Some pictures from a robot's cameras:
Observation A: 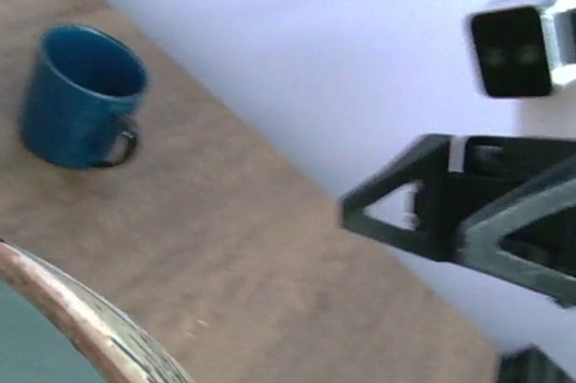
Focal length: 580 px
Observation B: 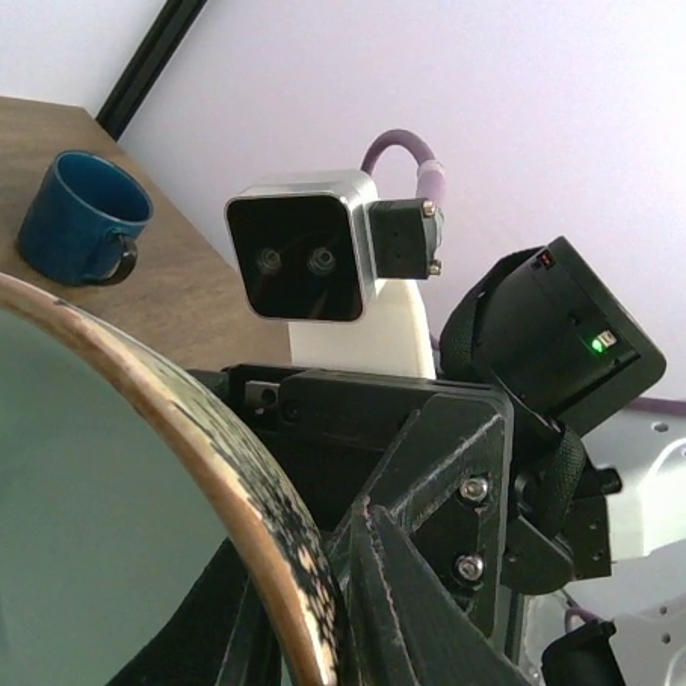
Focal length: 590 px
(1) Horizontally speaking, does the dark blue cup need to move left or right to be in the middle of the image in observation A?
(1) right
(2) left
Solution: 1
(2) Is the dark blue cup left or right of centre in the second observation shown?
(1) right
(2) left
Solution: 2
